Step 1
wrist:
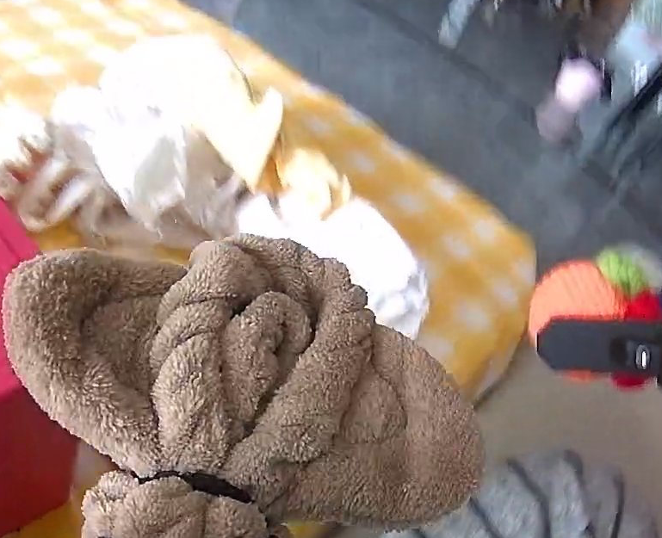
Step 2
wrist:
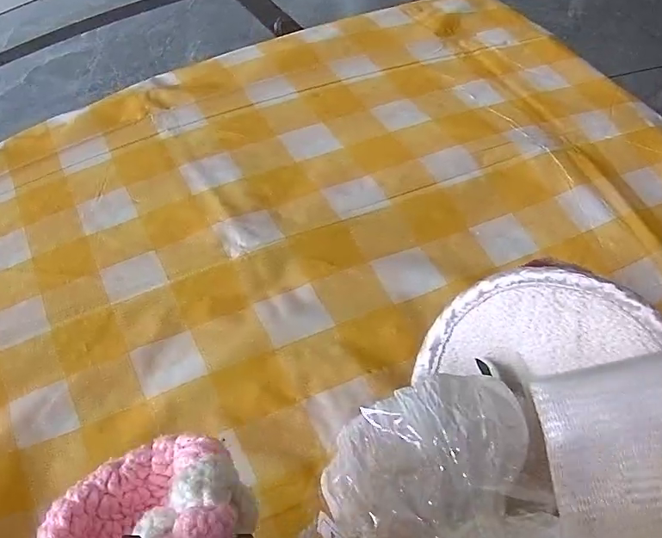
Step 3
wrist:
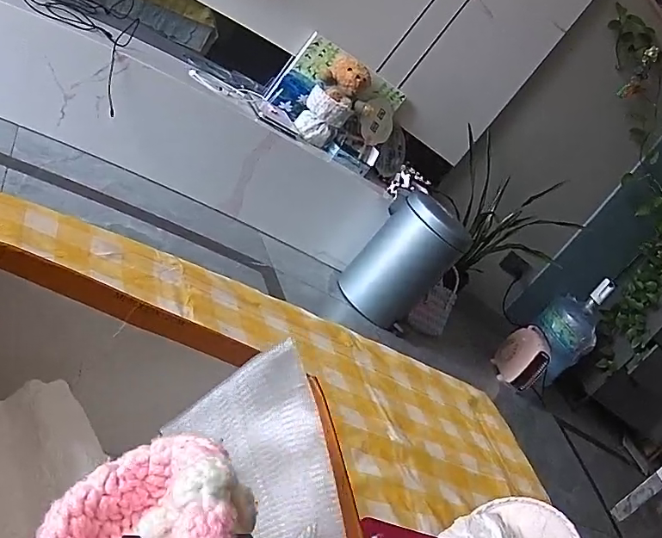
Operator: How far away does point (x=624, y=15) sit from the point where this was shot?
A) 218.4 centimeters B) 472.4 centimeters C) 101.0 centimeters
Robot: A)
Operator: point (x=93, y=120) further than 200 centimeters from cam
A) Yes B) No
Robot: B)
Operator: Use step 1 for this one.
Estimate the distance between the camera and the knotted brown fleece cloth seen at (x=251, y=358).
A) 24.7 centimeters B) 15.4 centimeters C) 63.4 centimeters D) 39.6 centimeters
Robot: B)
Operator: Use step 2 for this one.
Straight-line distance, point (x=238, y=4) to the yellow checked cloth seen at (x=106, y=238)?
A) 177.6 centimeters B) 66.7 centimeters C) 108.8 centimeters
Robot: C)
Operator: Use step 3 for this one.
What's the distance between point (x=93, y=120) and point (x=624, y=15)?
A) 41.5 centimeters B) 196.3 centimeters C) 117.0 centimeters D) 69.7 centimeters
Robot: B)
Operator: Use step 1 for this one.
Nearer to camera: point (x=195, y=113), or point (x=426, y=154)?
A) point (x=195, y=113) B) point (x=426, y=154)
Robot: A)
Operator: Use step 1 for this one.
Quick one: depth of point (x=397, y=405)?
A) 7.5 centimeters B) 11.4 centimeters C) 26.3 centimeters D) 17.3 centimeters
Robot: D)
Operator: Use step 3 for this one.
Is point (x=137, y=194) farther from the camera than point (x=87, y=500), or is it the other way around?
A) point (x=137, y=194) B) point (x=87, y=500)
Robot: A)
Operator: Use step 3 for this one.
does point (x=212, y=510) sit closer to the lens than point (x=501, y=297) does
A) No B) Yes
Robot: B)
